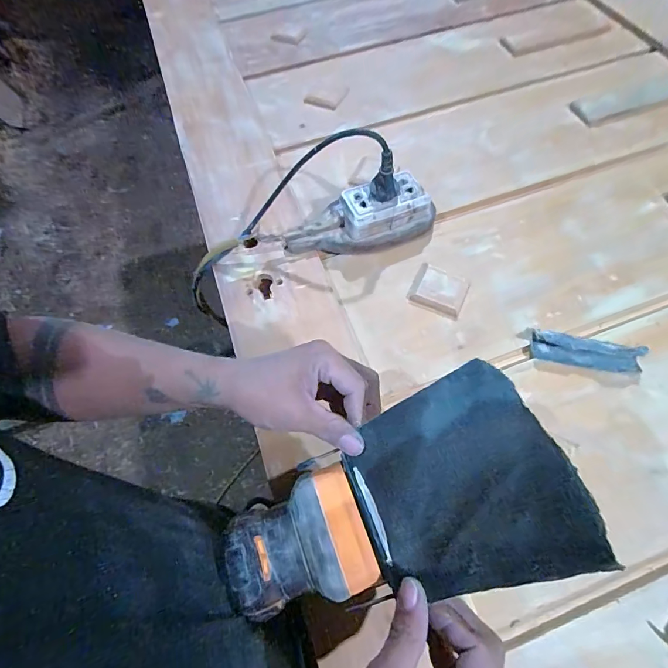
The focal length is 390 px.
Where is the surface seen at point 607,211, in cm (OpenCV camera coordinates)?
(38.7, -17.3, 54.7)

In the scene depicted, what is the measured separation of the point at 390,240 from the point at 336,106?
32.0 centimetres

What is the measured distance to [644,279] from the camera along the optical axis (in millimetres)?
487

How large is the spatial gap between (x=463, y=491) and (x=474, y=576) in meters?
0.04

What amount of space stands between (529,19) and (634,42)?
206 mm

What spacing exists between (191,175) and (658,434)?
27.08 inches

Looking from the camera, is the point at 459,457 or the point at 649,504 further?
the point at 649,504

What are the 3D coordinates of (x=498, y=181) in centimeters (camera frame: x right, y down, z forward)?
(25.2, -23.3, 59.2)

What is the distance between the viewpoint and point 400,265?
1.675 feet

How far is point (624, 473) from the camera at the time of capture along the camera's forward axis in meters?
0.39

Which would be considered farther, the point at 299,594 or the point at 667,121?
the point at 667,121

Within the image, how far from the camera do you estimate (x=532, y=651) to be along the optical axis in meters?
0.32

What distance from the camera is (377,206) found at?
0.48 metres

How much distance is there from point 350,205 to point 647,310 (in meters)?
0.38

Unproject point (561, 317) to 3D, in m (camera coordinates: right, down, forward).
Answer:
(0.275, -0.020, 0.468)

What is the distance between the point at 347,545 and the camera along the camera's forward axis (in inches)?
10.29

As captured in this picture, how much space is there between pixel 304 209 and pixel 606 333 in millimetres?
421

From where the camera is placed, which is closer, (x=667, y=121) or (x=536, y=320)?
(x=536, y=320)

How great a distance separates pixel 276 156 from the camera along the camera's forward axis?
2.013 feet

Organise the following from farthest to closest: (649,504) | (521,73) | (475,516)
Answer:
(521,73) → (649,504) → (475,516)

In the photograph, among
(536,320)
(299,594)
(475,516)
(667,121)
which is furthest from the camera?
(667,121)

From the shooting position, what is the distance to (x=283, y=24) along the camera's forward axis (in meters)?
0.81

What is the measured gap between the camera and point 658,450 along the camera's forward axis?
0.39 metres
